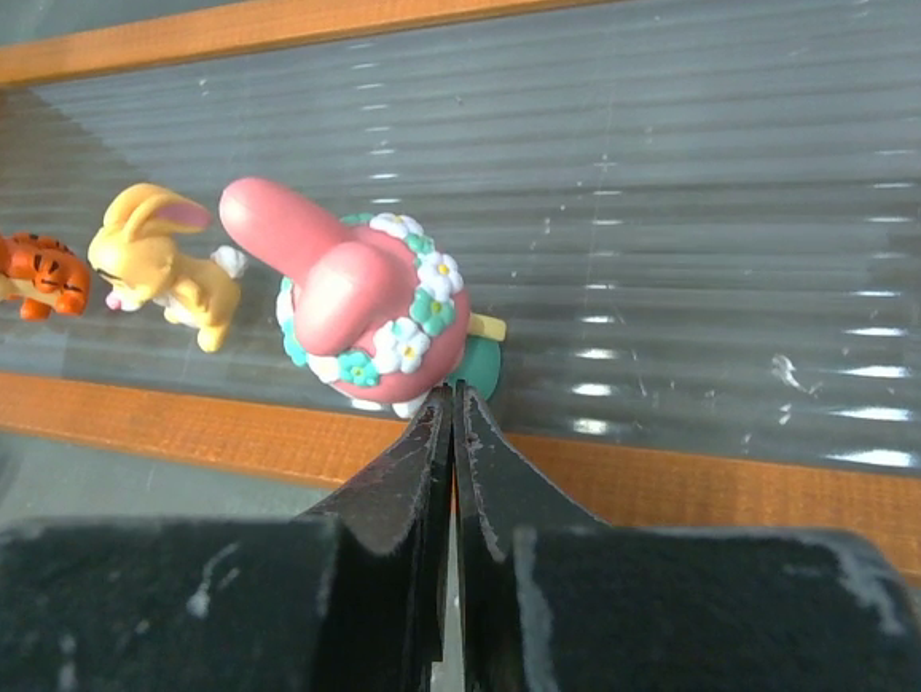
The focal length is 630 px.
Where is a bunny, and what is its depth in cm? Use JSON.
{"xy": [133, 252], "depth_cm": 17.4}
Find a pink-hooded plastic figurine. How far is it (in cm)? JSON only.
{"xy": [373, 313], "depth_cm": 12.0}
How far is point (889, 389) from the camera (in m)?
0.15
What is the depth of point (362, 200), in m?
0.23
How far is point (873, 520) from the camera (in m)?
0.12
